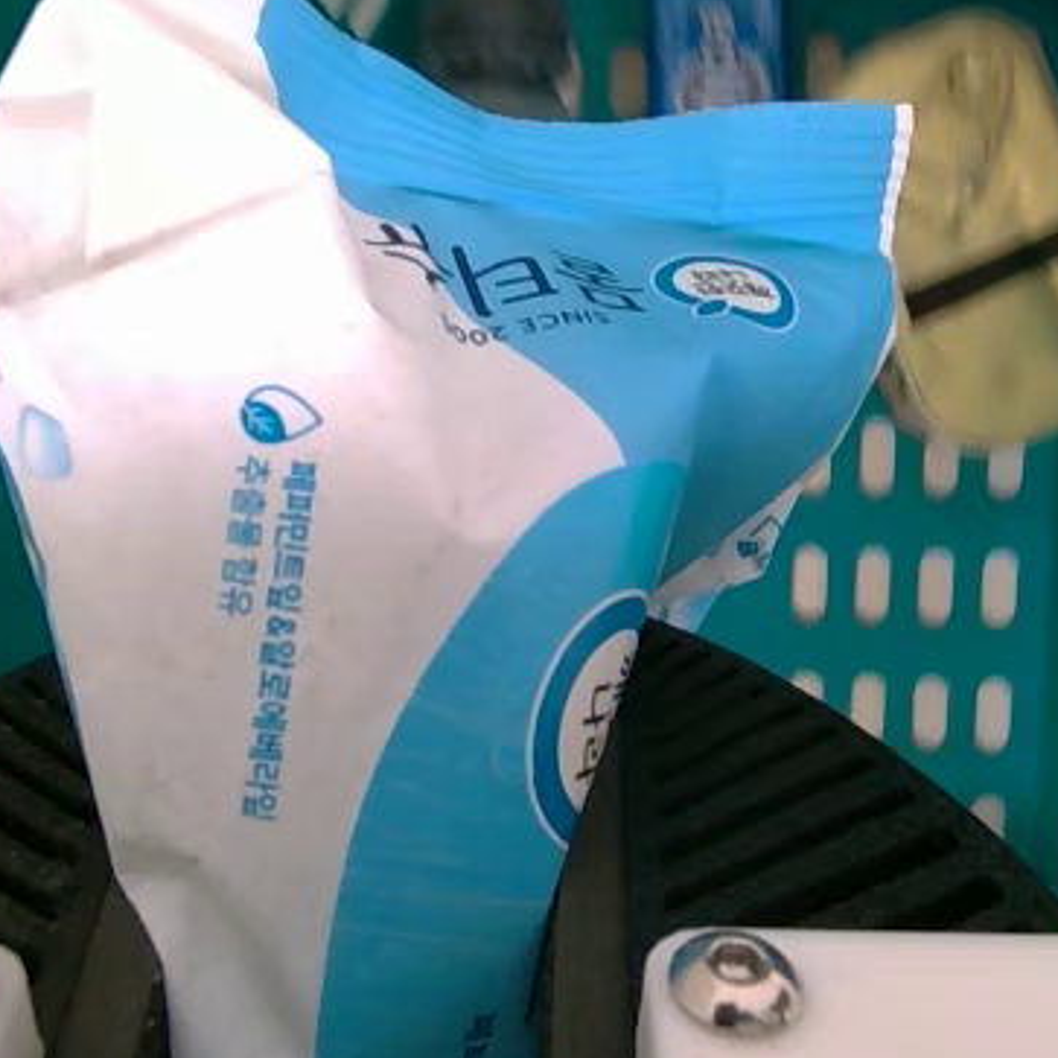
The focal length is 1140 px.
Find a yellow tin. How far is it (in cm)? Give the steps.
Pixel: (992, 228)
Edge pixels: (905, 31), (1041, 437)
Apparent span = √((1041 - 905)² + (437 - 31)²) = 428 px
True span ≈ 10.4 cm
Depth = focal length × true span / apparent span = 1140 × 10.4 / 428 = 27.7 cm
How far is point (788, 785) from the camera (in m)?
0.09
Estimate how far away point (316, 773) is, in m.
0.08
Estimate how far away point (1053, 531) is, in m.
0.32
